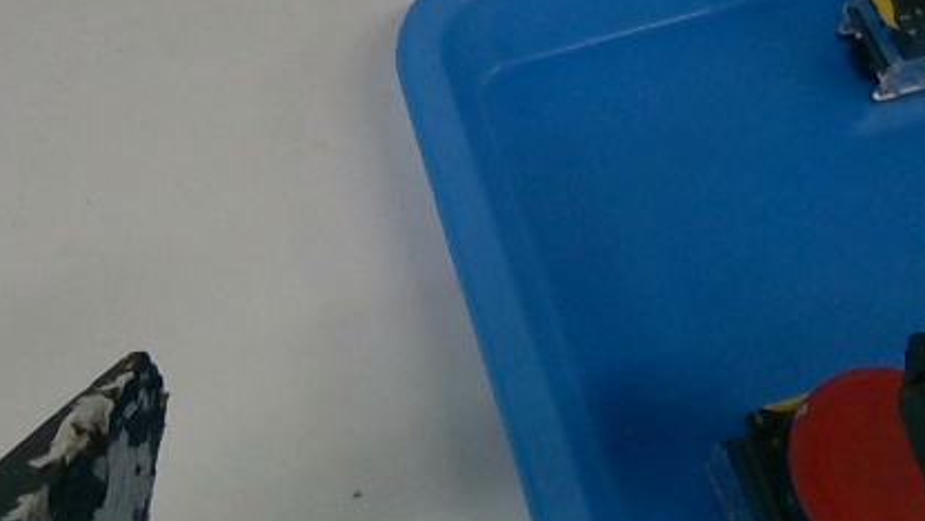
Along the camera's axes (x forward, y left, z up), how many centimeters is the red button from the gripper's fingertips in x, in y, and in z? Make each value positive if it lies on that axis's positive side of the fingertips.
7.1, -6.5, -2.2
